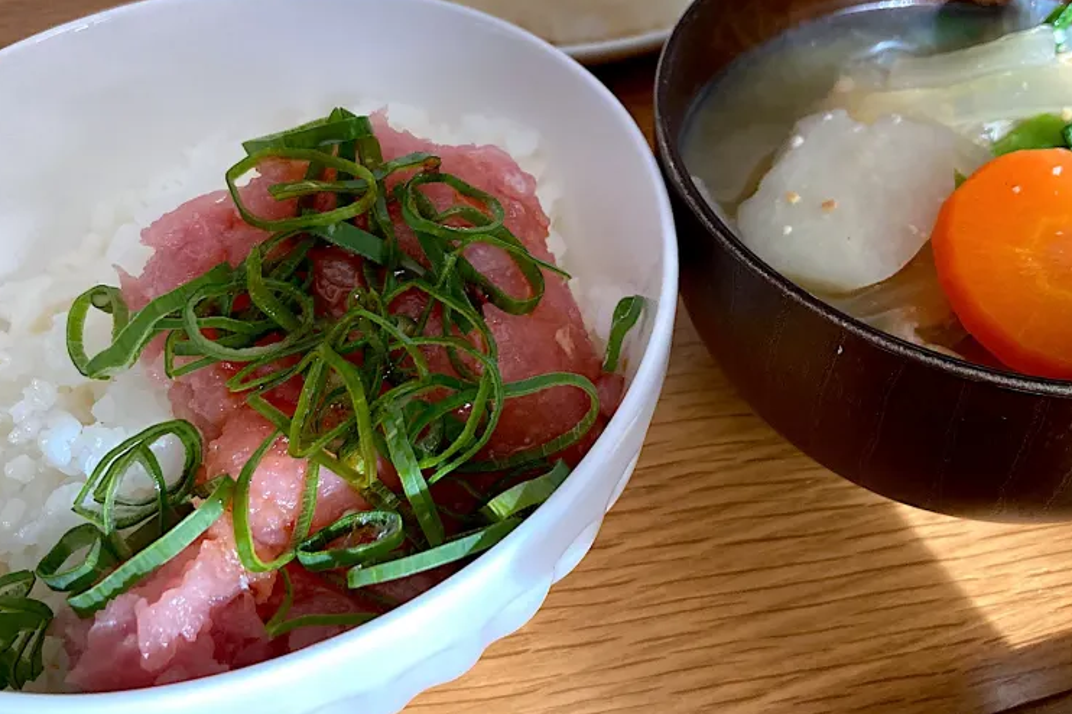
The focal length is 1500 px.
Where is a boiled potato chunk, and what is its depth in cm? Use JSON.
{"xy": [854, 198], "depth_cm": 22.9}
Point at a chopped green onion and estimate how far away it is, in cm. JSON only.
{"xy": [431, 557], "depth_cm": 18.5}
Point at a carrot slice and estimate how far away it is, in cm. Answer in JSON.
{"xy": [1061, 265], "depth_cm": 21.7}
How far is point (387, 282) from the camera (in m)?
0.21
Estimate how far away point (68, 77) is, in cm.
25.1
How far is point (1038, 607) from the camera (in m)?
0.22
